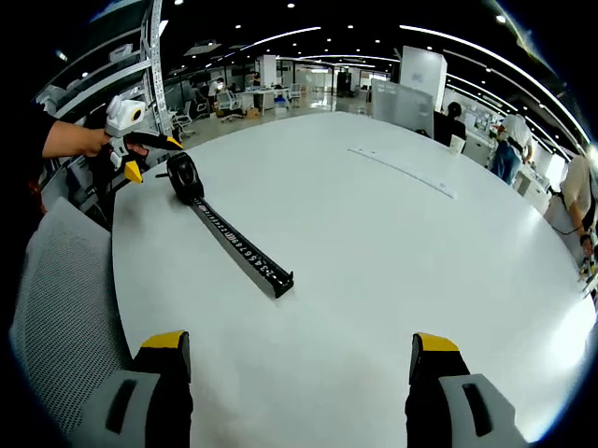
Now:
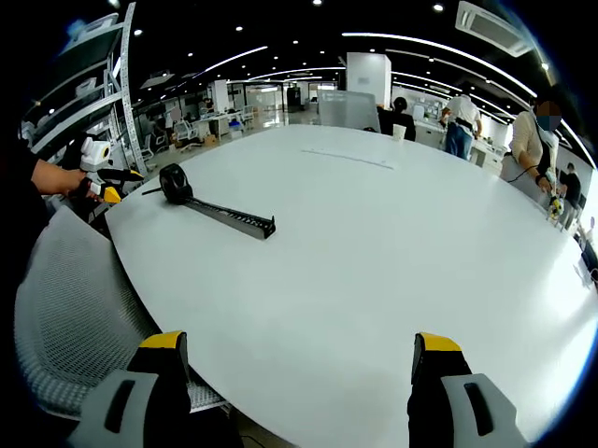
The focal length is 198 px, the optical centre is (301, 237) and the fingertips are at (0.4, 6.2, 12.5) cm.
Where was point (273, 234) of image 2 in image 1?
[287, 292]
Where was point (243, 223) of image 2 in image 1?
[250, 266]
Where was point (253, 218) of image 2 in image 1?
[266, 262]
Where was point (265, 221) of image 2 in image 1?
[282, 273]
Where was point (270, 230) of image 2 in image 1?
[284, 288]
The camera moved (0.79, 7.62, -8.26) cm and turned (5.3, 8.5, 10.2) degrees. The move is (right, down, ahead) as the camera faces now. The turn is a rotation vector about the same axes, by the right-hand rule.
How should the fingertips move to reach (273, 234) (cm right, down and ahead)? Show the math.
Same point in image 1: (287, 292)
Lens distortion: small
With the camera's turn undone = (287, 292) rotated by (-5.3, -8.5, -10.2) degrees = (268, 318)
Disparity in y = 318 − 234 = 84 px
Pixels from centre = 318 − 237 = 81 px
Depth = (focal length × move down − pixels from centre × move ahead) / disparity = (198 × 7.62 − 81 × (-8.26)) / 84 = (1508.76 − (-669.06)) / 84 = 2177.82 / 84 = 25.9 cm
Right of the camera ≈ -3.8 cm
Down from the camera ≈ -0.3 cm
From the fingertips = (right, down, depth) − fingertips = (-3.8, -0.3, 25.9) − (0.4, 6.2, 12.5) = (-4.2, -6.5, 13.4) cm
Between the fingers? no
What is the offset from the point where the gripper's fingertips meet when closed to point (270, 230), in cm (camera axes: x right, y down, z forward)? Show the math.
Same point in image 1: (284, 288)
Lens distortion: small
With the camera's turn undone = (284, 288) rotated by (-5.3, -8.5, -10.2) degrees = (265, 314)
Disparity in y = 314 − 230 = 84 px
Pixels from centre = 314 − 237 = 77 px
Depth = (focal length × move down − pixels from centre × move ahead) / disparity = (198 × 7.62 − 77 × (-8.26)) / 84 = (1508.76 − (-636.02)) / 84 = 2144.78 / 84 = 25.5 cm
Right of the camera = (x − centre x) × depth / focal length = (270 − 301) × 25.5 / 198 = -4.0 cm
Down from the camera = (y − centre y) × depth / focal length = (230 − 237) × 25.5 / 198 = -0.9 cm
From the fingertips = (right, down, depth) − fingertips = (-4.0, -0.9, 25.5) − (0.4, 6.2, 12.5) = (-4.4, -7.1, 13.0) cm
Between the fingers? no
